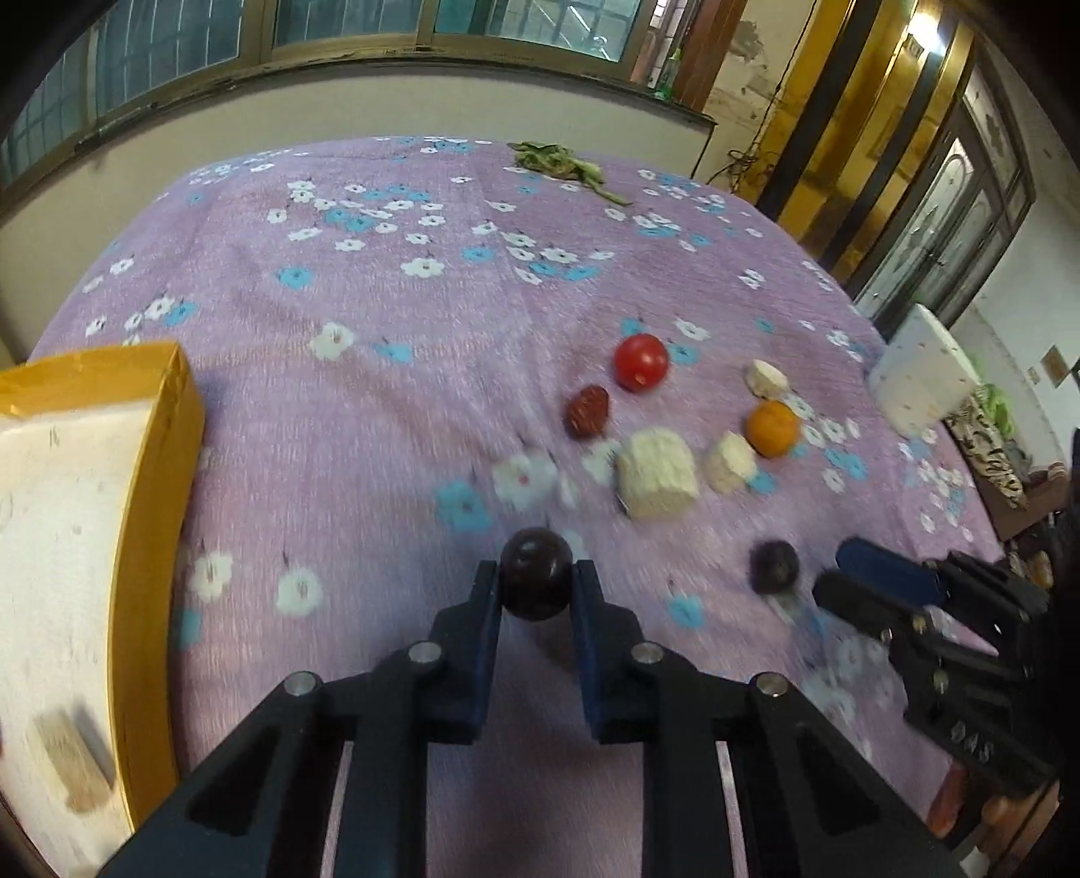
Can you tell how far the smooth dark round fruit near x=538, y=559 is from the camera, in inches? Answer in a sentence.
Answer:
The smooth dark round fruit near x=538, y=559 lies at roughly 4.3 inches from the camera.
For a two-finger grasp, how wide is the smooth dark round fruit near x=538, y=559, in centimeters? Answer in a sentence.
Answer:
The smooth dark round fruit near x=538, y=559 measures 2.0 centimeters across.
